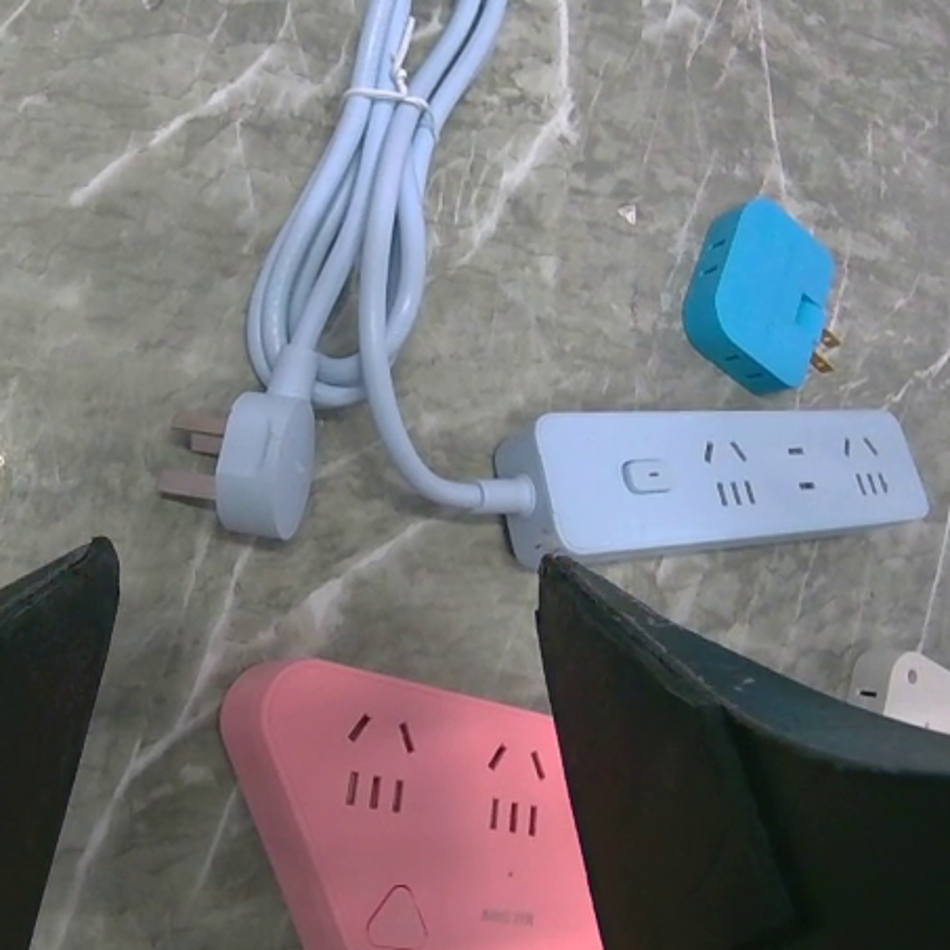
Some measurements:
[request] Reading the image line by line, starting at the top like a page of text, which of the blue plug or the white power strip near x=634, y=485 comes later?
[reply] the white power strip
[request] Would pushing the blue plug toward the gripper mean moving it leftward in the camera's view?
[reply] yes
[request] Which half of the frame is the better place to drop a tool that must not touch the blue plug, left or right?
[reply] left
[request] Measuring x from the photo's centre, increasing to the left, is the white power strip's horizontal error positive or negative?
[reply] negative
